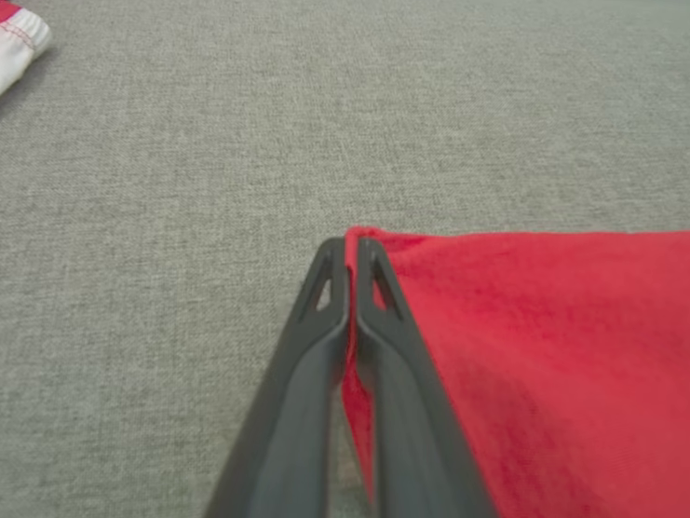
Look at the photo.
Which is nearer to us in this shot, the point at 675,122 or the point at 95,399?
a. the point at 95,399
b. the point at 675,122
a.
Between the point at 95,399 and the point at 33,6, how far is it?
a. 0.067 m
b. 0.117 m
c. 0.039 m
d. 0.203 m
d.
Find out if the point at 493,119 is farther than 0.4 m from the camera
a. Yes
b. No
b.
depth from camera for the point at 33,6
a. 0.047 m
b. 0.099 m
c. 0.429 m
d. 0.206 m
d.
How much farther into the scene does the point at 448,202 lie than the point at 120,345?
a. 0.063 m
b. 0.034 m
b.
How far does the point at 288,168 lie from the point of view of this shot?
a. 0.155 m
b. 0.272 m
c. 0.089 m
a.
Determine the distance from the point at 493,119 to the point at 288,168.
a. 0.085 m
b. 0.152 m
a.
